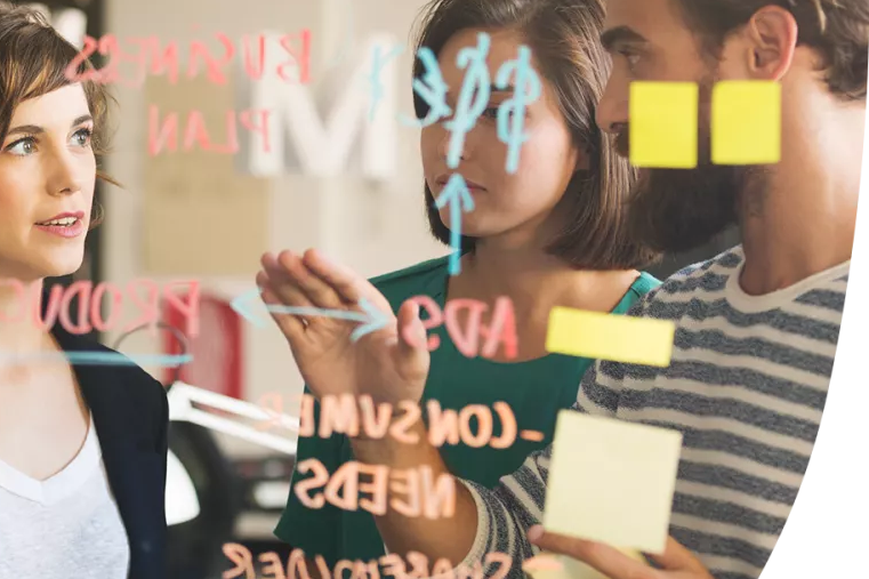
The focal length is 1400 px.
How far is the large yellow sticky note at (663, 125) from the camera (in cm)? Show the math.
Opposite edges: (663, 82), (663, 168)
Actual span ≈ 8.0 cm
Span in pixels = 168 - 82 = 86 px
Depth = focal length * actual span / span in pixels = 1400 * 8.0 / 86 = 130.2 cm
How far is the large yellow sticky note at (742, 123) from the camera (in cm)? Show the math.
Opposite edges: (745, 80), (745, 165)
Actual span ≈ 7.7 cm
Span in pixels = 165 - 80 = 85 px
Depth = focal length * actual span / span in pixels = 1400 * 7.7 / 85 = 126.8 cm
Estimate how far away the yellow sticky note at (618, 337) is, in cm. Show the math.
Opposite edges: (546, 328), (673, 345)
Actual span ≈ 12.1 cm
Span in pixels = sqrt((673 - 546)^2 + (345 - 328)^2) = 128 px
Depth = focal length * actual span / span in pixels = 1400 * 12.1 / 128 = 132.3 cm
